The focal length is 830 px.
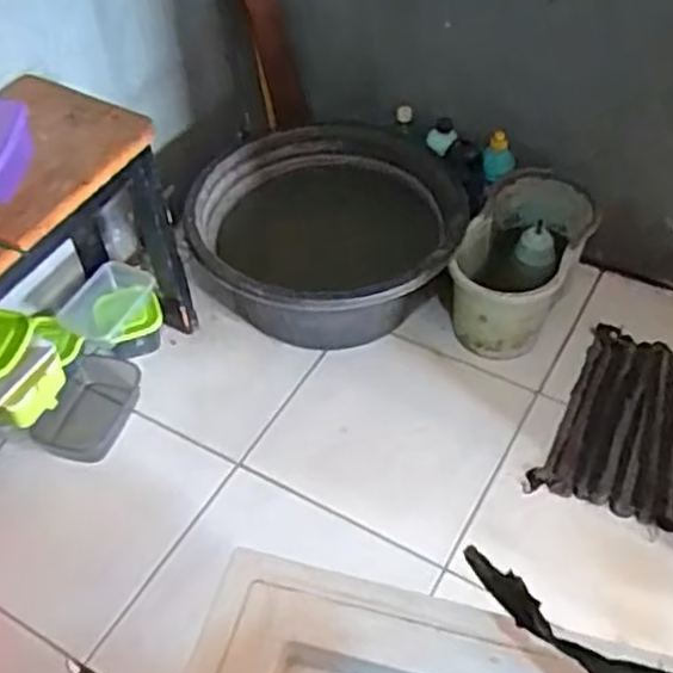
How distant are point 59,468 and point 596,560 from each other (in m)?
0.916

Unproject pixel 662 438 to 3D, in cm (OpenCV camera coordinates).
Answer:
(58.5, 18.2, 148.2)

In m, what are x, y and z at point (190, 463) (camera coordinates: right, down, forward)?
(-0.258, 0.224, 1.478)

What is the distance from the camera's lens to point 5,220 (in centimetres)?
117.7

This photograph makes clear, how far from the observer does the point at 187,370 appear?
1.630 meters

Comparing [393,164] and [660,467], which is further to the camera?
[393,164]

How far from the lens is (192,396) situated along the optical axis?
1593 mm

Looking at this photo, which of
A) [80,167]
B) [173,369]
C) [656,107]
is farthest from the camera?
[656,107]

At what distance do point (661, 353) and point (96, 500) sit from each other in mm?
1089

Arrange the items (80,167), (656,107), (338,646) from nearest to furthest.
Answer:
(338,646)
(80,167)
(656,107)

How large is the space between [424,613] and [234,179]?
1.419 meters

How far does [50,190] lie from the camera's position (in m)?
1.199

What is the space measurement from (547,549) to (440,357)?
42.8cm

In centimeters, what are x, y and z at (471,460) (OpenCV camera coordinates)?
(24.2, 21.8, 147.6)

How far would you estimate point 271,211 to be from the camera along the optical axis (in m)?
1.852

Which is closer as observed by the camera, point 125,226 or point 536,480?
point 536,480

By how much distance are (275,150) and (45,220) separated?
0.660m

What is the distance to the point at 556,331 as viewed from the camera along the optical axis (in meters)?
1.632

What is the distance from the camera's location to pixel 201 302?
1.761m

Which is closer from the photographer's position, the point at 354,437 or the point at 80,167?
the point at 80,167

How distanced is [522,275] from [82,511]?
0.903 m

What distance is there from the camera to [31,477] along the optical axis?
1.454 metres

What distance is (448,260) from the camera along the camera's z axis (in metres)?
1.497
